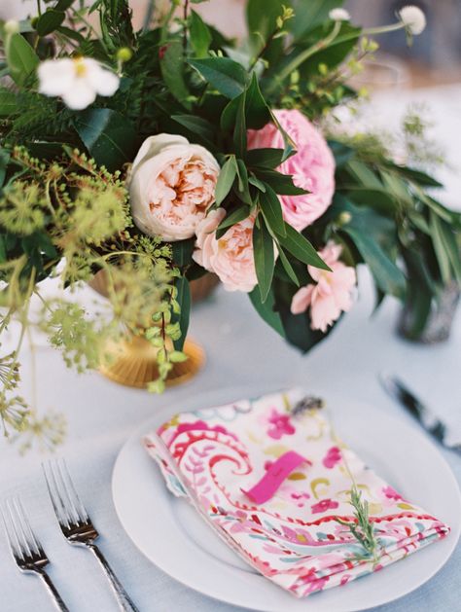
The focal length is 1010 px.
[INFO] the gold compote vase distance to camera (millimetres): 1023
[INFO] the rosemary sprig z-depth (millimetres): 779
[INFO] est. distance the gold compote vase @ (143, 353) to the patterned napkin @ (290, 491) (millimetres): 240
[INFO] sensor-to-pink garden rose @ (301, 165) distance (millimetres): 864
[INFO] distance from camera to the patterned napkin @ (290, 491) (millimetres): 861
